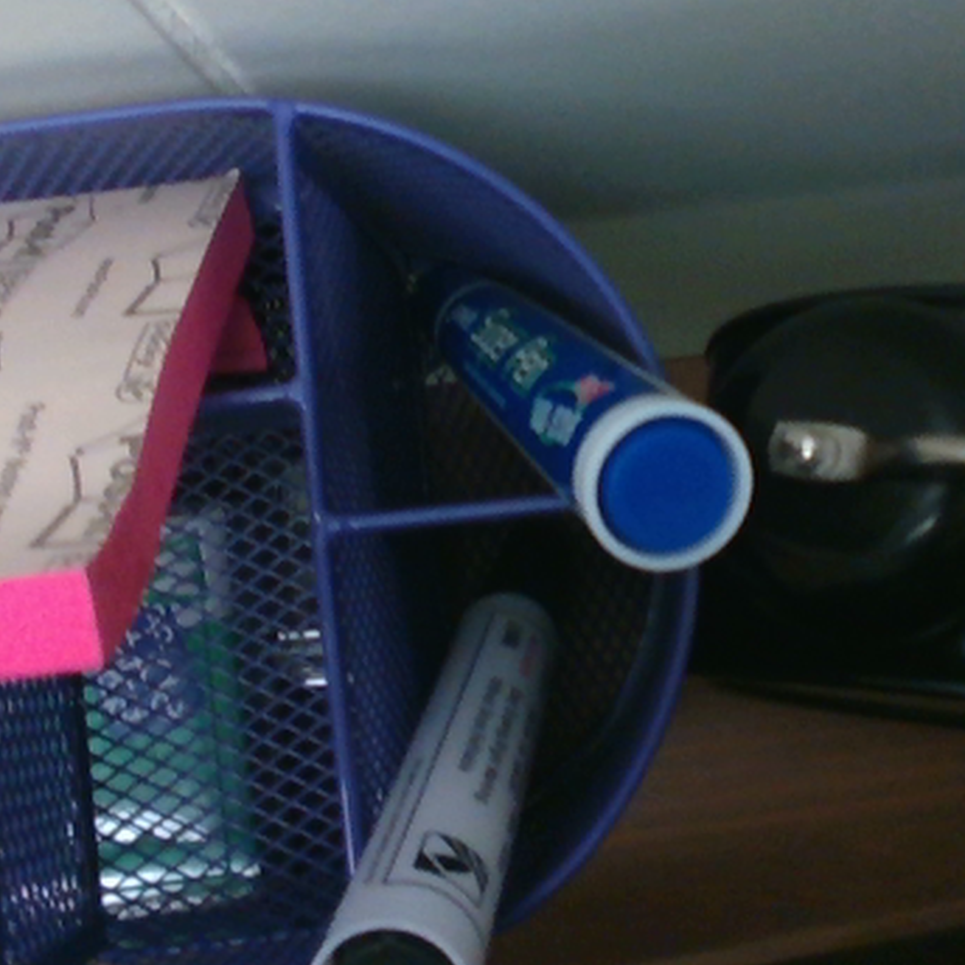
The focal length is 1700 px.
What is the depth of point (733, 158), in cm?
28.1
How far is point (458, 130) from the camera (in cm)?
25.2
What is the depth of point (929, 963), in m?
0.287
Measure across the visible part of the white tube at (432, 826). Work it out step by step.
Physical span ~ 1.6 cm
Opposite edges: (382, 814), (513, 845)
Apparent span = sqrt((513 - 382)**2 + (845 - 814)**2) = 135 px
